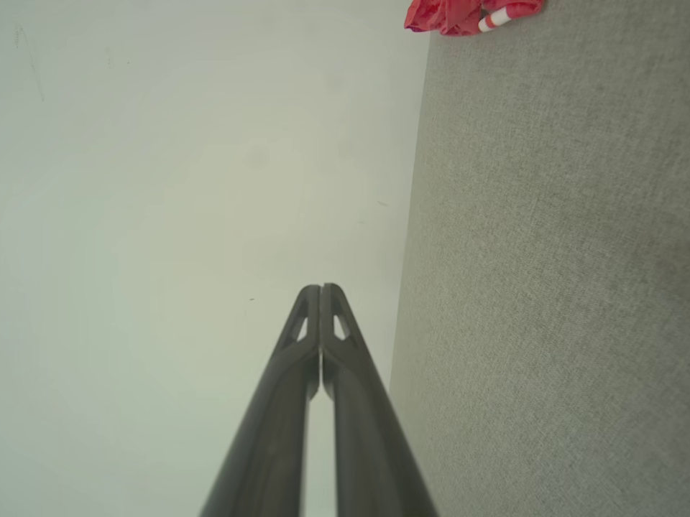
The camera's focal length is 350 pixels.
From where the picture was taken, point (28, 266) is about 0.509 metres away.
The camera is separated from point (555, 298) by 0.182 metres.
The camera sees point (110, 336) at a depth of 0.558 metres.
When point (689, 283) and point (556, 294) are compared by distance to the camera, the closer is point (689, 283).
